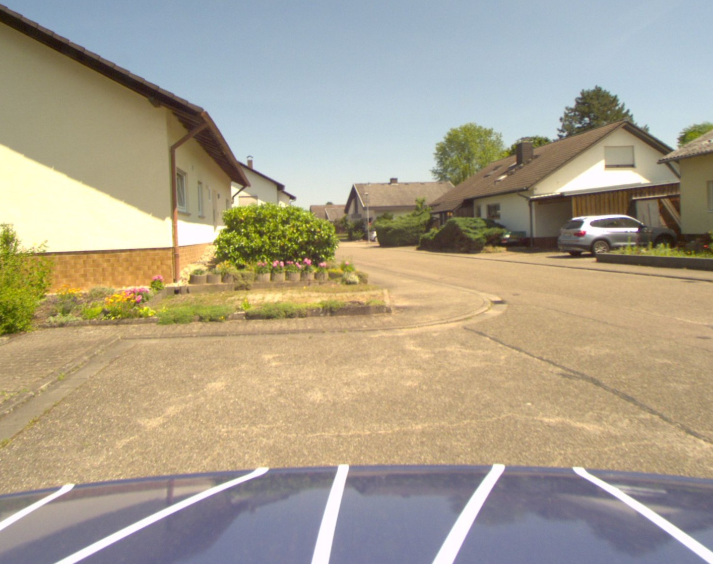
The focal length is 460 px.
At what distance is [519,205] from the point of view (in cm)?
2663

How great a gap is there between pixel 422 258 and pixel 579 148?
11107 millimetres

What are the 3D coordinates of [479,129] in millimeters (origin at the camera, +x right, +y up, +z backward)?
(21381, 26641, -78225)

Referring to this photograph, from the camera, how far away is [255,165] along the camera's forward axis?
51.0 metres

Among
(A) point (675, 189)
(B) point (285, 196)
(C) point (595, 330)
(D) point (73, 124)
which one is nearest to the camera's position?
(C) point (595, 330)

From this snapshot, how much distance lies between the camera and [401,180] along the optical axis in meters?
57.8

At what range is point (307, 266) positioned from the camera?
11.9 m

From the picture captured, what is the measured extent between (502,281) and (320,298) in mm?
6565

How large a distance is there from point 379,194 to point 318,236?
43.6 metres

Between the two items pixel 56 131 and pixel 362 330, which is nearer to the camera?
pixel 362 330

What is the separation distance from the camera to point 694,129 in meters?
66.5

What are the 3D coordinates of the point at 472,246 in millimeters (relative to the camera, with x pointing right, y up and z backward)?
(6354, 1985, -25277)

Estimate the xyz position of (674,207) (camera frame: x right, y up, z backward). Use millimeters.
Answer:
(15551, 3701, -22636)

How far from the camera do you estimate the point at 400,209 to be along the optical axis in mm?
52674

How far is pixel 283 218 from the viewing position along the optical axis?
40.5 ft

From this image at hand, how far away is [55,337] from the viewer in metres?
7.51

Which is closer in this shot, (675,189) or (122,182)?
(122,182)

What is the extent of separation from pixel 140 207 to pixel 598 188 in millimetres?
24062

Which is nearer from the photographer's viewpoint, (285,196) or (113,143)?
(113,143)

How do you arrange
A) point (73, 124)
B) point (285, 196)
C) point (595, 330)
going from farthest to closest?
point (285, 196) → point (73, 124) → point (595, 330)

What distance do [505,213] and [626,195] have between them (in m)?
7.23

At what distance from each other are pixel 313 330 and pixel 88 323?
3.88 meters

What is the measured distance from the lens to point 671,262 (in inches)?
609
